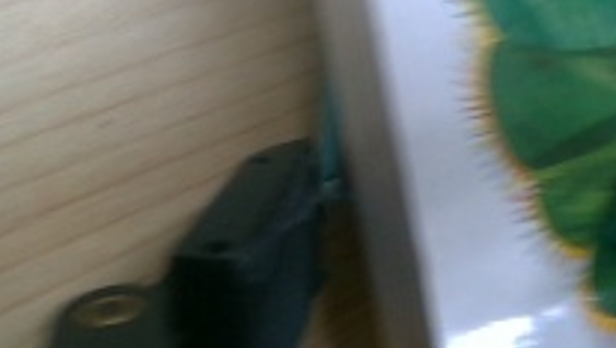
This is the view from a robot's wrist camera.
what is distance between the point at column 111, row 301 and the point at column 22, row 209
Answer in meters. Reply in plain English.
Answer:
The segment joining the point at column 111, row 301 and the point at column 22, row 209 has a length of 0.038 meters.
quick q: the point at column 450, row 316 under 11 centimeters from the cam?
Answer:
Yes
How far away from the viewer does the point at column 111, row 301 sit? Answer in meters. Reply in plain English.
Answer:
The point at column 111, row 301 is at a depth of 0.075 meters.
